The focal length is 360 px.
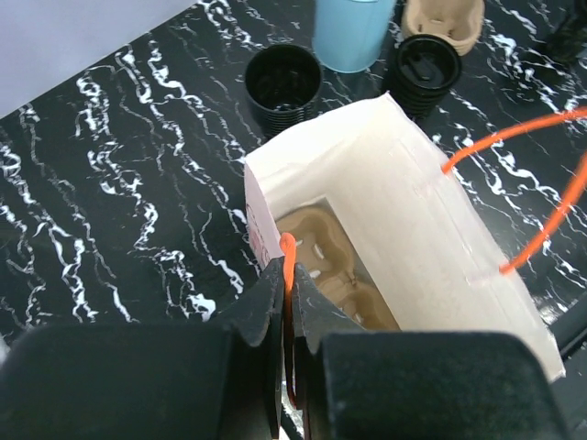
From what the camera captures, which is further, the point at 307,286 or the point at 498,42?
the point at 498,42

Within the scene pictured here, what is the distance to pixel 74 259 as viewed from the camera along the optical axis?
1.592 feet

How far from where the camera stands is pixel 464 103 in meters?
0.537

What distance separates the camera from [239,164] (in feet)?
1.694

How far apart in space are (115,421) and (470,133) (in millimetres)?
587

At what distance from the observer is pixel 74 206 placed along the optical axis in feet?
1.647

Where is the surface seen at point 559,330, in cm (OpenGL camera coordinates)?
(34.9, -14.1, -46.5)

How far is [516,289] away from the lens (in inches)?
9.60

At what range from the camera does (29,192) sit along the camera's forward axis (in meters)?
0.507

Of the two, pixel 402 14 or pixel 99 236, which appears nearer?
pixel 99 236

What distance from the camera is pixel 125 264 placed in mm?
484

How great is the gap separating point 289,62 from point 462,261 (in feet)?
0.982

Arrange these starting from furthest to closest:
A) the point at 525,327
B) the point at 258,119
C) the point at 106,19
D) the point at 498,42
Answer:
the point at 498,42, the point at 106,19, the point at 258,119, the point at 525,327

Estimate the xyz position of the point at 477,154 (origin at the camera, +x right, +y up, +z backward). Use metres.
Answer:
(0.266, 0.101, -0.518)

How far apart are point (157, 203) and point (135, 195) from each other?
1.37 inches

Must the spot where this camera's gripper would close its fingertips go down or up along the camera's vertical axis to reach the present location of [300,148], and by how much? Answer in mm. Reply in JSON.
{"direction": "up", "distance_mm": 72}

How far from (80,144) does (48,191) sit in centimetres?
8.1

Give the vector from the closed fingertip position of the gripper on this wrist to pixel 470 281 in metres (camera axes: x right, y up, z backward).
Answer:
(0.134, -0.025, -0.117)

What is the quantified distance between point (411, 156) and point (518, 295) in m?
0.122

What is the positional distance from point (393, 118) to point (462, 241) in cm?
10.3

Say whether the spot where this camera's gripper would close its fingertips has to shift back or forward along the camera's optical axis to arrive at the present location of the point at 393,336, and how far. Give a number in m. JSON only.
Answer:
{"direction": "back", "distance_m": 0.110}

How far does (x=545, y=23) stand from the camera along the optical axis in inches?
22.34

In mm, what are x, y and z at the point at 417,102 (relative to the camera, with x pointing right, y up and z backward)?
(167, 164, -482)

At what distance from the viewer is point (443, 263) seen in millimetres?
280

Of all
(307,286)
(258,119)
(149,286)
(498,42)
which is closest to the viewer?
(307,286)

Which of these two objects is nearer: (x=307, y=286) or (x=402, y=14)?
(x=307, y=286)

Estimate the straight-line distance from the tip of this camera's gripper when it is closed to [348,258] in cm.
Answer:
25.4
